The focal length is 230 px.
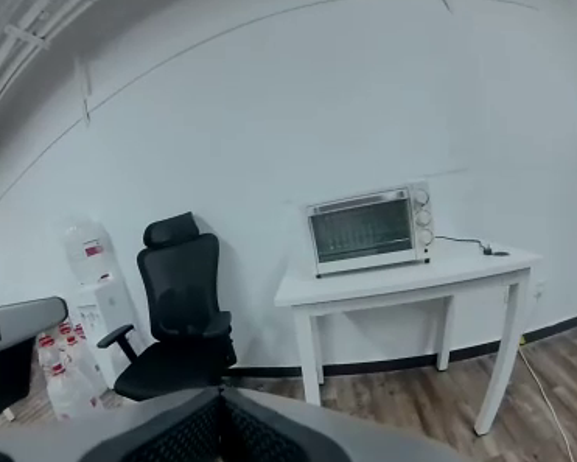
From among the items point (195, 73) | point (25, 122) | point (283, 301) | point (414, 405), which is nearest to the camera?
point (283, 301)

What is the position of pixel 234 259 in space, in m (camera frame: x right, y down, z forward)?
(-0.302, 0.154, 1.287)

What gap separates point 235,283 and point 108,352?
3.287ft

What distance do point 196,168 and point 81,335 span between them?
150.4 cm

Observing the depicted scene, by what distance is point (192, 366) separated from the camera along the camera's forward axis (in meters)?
0.840

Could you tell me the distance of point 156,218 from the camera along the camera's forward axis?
130.1 centimetres

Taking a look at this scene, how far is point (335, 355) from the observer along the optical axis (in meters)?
1.281

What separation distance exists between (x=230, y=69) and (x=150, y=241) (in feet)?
3.581

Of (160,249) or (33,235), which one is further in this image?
(33,235)

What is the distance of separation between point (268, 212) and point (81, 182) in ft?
4.704

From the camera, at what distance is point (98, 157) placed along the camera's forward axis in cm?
130.1

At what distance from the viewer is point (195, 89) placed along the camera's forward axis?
1221mm

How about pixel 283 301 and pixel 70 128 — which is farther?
pixel 70 128

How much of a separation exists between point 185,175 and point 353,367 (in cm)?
150.2

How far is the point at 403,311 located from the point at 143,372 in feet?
4.476

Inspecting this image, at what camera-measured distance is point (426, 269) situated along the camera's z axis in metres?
0.722

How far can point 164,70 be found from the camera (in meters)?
1.225

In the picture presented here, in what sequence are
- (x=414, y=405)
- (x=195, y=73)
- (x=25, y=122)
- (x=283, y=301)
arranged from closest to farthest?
1. (x=283, y=301)
2. (x=414, y=405)
3. (x=195, y=73)
4. (x=25, y=122)

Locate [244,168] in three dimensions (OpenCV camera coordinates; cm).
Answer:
(-22.0, -33.4, 123.8)

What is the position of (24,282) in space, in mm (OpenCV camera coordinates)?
(-2881, 445, 1507)

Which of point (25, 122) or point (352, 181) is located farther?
point (25, 122)

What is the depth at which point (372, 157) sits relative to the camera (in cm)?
118.6

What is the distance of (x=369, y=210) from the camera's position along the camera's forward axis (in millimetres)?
773
